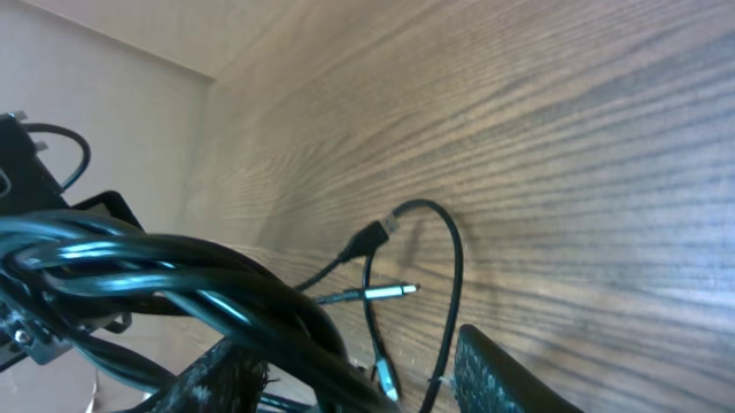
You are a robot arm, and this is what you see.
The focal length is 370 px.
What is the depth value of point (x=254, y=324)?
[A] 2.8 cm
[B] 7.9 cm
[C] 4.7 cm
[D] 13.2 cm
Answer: [B] 7.9 cm
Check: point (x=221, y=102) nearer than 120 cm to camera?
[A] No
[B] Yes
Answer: [B] Yes
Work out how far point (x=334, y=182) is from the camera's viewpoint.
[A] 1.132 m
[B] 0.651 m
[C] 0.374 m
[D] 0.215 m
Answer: [C] 0.374 m
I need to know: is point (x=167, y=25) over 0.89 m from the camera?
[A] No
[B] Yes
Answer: [A] No
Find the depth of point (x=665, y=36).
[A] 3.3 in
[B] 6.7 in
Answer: [B] 6.7 in
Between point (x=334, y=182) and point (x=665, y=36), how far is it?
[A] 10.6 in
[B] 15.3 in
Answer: [A] 10.6 in
